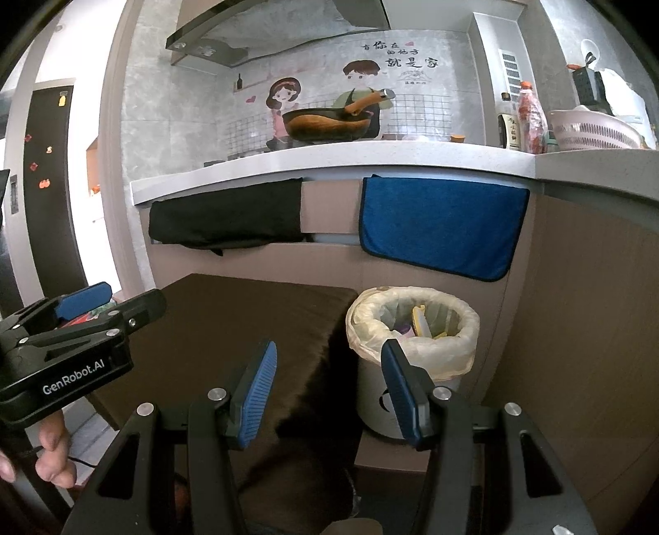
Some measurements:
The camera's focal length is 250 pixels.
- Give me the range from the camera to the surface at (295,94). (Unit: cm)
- 98.8 cm
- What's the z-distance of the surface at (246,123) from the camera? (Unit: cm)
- 112.2 cm
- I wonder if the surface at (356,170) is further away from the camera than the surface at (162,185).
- No
